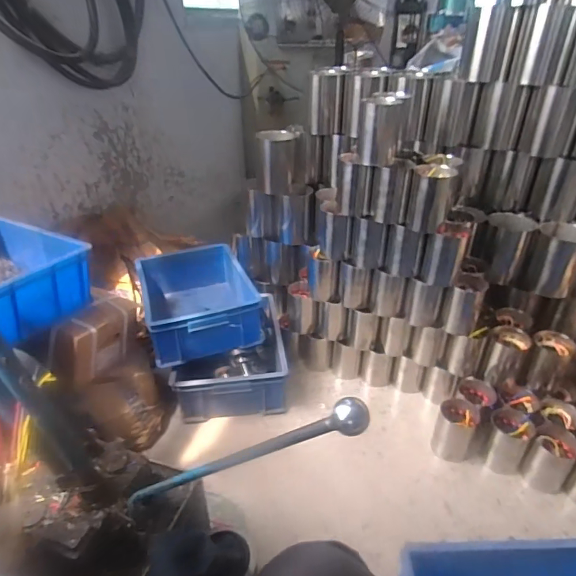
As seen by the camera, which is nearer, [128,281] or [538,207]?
[538,207]

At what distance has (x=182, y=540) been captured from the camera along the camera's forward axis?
0.57 metres

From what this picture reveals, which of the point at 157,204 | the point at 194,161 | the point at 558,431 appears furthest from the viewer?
the point at 194,161

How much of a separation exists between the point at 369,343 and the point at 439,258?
0.31m

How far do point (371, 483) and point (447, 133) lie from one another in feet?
2.87

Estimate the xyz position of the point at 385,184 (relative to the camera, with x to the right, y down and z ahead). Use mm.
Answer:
(212, -226, 942)

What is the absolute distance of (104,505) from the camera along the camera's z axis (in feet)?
1.91

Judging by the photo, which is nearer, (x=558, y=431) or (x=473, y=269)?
(x=558, y=431)

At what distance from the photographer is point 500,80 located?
3.294ft

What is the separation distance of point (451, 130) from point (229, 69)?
1310 mm

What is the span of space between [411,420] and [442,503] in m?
0.24

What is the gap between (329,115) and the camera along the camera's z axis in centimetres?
118.9

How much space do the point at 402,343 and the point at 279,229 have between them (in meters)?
0.49

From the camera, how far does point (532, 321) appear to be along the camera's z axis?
1.06m

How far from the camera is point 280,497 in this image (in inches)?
36.33

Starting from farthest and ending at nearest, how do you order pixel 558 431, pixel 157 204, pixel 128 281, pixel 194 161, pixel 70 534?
pixel 194 161, pixel 157 204, pixel 128 281, pixel 558 431, pixel 70 534

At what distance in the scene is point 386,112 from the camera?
878 mm

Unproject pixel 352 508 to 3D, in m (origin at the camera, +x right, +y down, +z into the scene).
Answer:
(0.140, 0.477, 0.933)

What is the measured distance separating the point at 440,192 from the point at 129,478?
78.2 centimetres

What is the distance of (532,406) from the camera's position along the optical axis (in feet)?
3.32

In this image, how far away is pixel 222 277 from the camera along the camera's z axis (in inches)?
53.67

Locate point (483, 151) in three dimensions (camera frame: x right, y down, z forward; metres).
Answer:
(0.496, -0.345, 1.092)

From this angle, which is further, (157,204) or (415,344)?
(157,204)
